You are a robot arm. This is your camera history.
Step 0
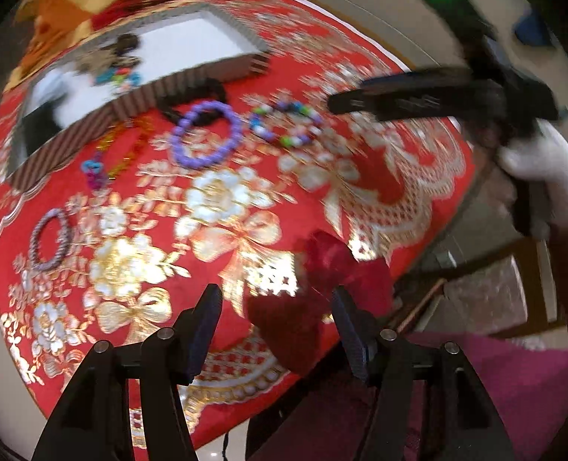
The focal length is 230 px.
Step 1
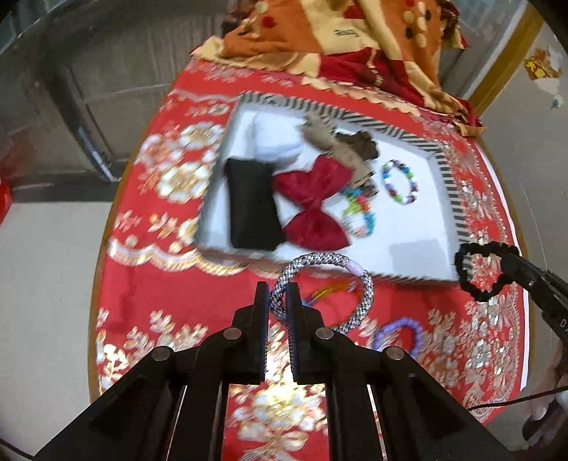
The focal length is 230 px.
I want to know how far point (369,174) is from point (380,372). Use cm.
22.3

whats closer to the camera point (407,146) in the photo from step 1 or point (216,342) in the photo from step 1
point (216,342) in the photo from step 1

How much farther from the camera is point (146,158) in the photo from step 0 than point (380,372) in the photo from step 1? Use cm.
10.9

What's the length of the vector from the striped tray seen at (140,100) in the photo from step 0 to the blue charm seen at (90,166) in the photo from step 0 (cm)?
7.9

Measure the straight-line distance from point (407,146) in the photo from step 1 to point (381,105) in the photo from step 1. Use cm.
12.9

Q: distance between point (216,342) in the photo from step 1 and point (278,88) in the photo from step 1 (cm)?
39.5

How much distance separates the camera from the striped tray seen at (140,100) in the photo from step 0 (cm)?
16.3

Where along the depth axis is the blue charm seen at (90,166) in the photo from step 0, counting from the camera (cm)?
15.0

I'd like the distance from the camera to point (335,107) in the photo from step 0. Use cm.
15.4

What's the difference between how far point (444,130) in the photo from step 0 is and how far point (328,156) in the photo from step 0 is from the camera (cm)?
7.8

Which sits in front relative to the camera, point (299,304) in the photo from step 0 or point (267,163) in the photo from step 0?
point (299,304) in the photo from step 0

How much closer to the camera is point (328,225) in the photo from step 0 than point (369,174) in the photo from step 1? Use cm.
5.4

